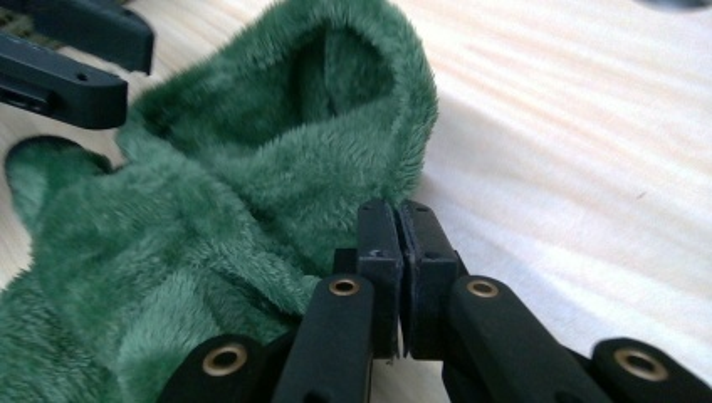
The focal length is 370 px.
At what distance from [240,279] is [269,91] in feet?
0.23

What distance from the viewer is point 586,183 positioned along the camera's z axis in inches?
5.76

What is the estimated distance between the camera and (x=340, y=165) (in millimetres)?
104

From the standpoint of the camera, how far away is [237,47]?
122 mm

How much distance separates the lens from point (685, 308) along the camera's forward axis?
0.12 m

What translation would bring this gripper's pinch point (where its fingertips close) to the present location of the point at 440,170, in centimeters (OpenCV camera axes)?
(2.9, -2.0, 4.8)

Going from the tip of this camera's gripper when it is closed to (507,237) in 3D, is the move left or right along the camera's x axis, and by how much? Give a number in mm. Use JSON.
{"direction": "right", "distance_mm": 51}

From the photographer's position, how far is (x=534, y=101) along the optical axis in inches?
6.63

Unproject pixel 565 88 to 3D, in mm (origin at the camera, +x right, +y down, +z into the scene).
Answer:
(98, -53, 169)

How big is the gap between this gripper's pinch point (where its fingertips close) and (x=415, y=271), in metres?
0.04

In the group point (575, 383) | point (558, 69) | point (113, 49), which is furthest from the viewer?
point (558, 69)

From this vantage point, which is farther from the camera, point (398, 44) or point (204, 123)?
point (204, 123)

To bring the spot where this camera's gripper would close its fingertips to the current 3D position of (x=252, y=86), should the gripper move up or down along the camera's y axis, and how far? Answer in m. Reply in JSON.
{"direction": "up", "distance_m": 0.047}

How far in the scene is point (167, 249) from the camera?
98 millimetres

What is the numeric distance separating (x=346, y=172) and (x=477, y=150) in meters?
0.08

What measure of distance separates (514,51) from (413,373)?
0.16 meters

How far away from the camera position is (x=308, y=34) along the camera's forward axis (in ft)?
0.36

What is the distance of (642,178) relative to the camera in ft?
0.47

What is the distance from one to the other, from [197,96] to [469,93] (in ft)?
0.40

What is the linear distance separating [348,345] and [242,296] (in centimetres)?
4.8

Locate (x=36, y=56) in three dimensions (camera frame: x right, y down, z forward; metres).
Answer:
(-0.102, -0.046, 0.116)

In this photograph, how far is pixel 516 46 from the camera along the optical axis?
0.19 metres

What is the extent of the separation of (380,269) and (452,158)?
102 mm

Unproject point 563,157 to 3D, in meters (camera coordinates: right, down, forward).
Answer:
(0.088, -0.019, 0.153)

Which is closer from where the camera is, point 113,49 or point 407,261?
point 407,261

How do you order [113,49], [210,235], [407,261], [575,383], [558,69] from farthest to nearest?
[558,69], [113,49], [210,235], [407,261], [575,383]

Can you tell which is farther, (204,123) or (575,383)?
(204,123)
